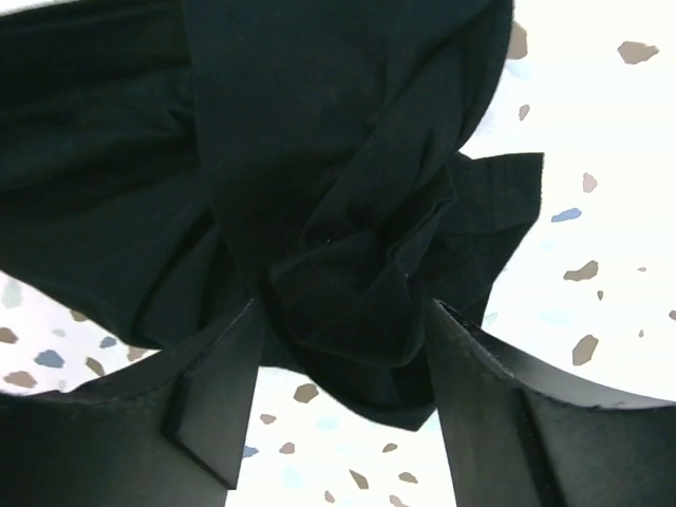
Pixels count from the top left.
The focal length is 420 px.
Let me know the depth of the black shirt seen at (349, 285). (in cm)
14.3 centimeters
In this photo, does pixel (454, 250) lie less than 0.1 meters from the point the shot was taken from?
nope
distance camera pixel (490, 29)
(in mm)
146 millimeters
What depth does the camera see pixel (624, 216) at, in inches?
8.7 inches
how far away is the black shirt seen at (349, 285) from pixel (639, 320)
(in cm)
19.0 centimeters
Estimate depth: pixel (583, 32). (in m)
0.202 meters
